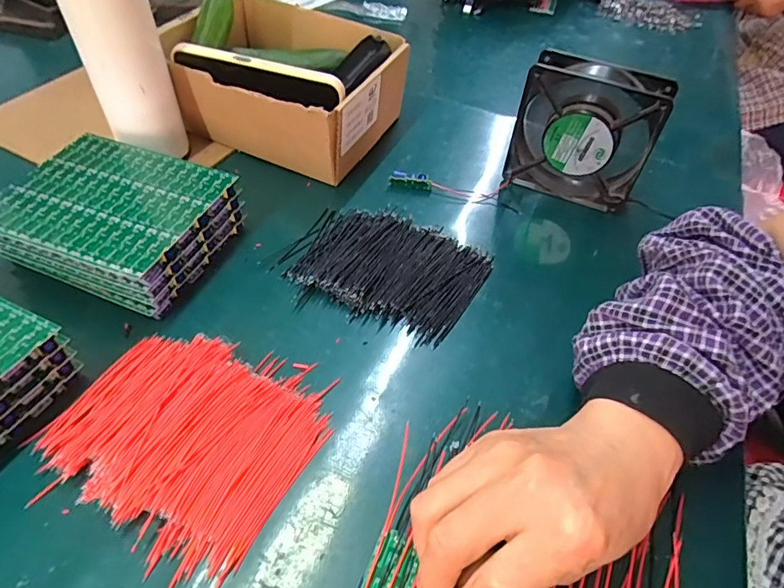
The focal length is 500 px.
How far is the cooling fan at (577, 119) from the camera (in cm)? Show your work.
Edge pixels: (517, 111), (653, 148)
True size ≈ 13.1 cm
Apparent size = √((653 − 517)² + (148 − 111)²) = 141 px
Distance from the camera = focal length × true size / apparent size = 500 × 13.1 / 141 = 46.5 cm
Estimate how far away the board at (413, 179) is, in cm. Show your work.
Edge pixels: (389, 177), (432, 183)
True size ≈ 4.3 cm
Apparent size = √((432 − 389)² + (183 − 177)²) = 43 px
Distance from the camera = focal length × true size / apparent size = 500 × 4.3 / 43 = 50.0 cm
